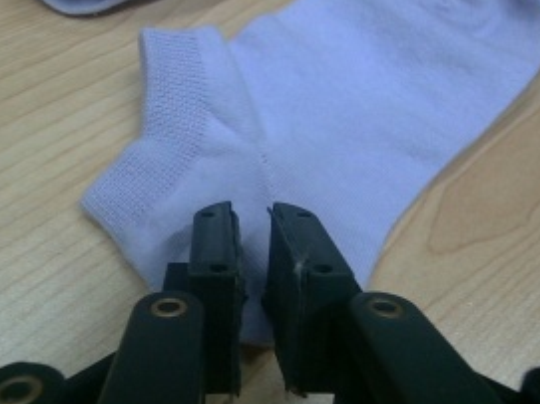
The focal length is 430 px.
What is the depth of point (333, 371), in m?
0.075
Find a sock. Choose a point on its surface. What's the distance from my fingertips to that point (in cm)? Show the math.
Where the fingertips would meet: at (250, 234), depth ~ 11.2 cm
Sock: at (315, 114), depth ~ 13.6 cm
Forward = object depth - fingertip depth = 13.6 - 11.2 = 2.4 cm
Right of the fingertips ~ 2.3 cm
Down from the fingertips ~ -3.7 cm
Straight-line distance = sqrt(forward**2 + right**2 + down**2) = sqrt(2.4**2 + 2.3**2 + (-3.7)**2) = 5.0 cm
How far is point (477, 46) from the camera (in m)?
0.149
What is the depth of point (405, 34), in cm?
15.2
